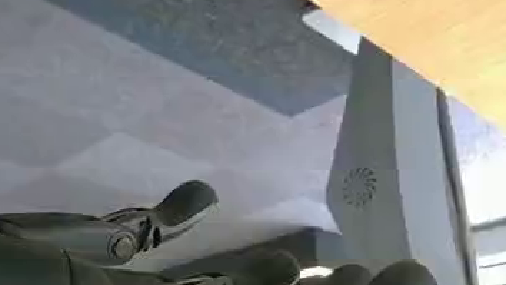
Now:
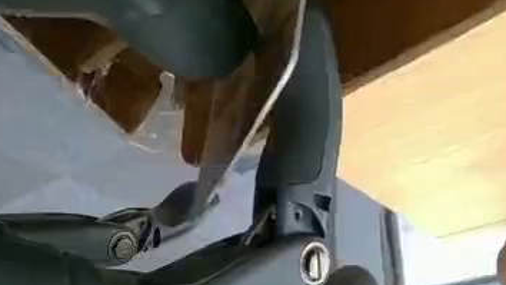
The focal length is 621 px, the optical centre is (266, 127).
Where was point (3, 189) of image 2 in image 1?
[59, 148]
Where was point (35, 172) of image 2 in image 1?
[88, 129]
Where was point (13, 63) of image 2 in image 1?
[59, 20]
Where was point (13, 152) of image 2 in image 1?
[66, 110]
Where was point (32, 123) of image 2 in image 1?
[82, 80]
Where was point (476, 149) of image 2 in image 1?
out of view
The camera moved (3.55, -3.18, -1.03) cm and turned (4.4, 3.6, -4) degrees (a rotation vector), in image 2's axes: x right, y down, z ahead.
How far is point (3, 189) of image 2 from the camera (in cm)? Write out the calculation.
In image 1: (59, 148)
Lens distortion: small
With the camera's turn undone = (59, 148) rotated by (-4.4, -3.6, 4) degrees = (11, 181)
Parallax in x = 11 − 3 = 8 px, too small to triangulate
Estimated depth ≈ 241.9 cm
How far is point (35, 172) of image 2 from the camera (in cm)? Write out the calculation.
In image 1: (88, 129)
Lens distortion: small
With the camera's turn undone = (88, 129) rotated by (-4.4, -3.6, 4) degrees = (43, 163)
Parallax in y = 163 − 172 = -9 px, too small to triangulate
Estimated depth ≈ 229.3 cm
